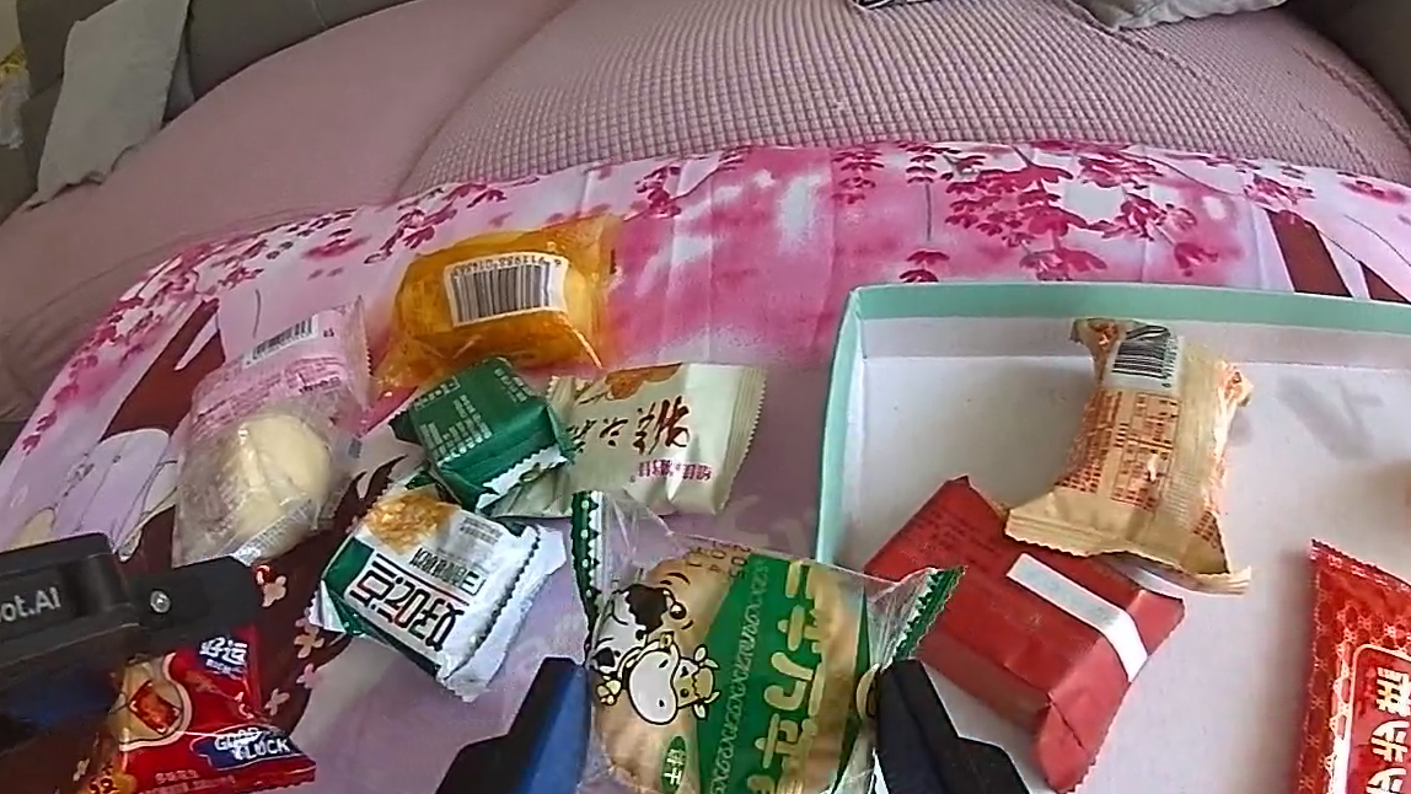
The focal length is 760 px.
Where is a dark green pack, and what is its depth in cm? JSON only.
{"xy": [477, 435], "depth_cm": 22.0}
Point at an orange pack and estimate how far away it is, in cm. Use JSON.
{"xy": [502, 300], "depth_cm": 26.2}
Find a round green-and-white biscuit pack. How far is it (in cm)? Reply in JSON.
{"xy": [735, 693], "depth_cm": 12.1}
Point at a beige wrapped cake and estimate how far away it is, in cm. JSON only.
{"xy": [1153, 460], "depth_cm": 16.5}
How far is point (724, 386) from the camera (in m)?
0.241
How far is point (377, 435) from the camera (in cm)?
29.0
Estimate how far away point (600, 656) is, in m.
0.124
